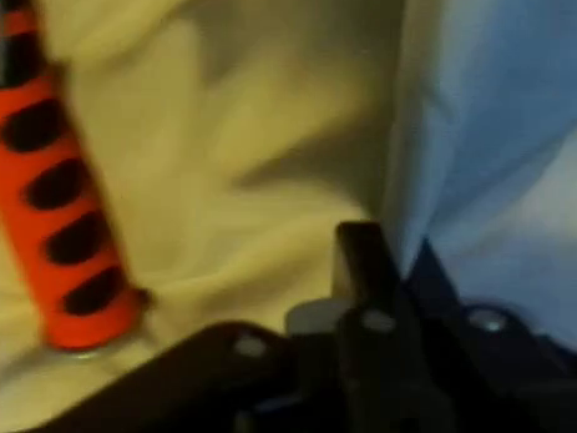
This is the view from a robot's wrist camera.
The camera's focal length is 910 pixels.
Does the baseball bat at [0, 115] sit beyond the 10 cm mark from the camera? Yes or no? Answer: yes
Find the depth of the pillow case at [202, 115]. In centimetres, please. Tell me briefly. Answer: The camera sees the pillow case at [202, 115] at a depth of 26.3 cm.
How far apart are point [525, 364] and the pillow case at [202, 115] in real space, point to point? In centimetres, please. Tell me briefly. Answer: The distance from point [525, 364] to the pillow case at [202, 115] is 16.0 cm.
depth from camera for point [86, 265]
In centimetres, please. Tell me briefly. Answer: The distance from the camera to point [86, 265] is 28.8 cm.
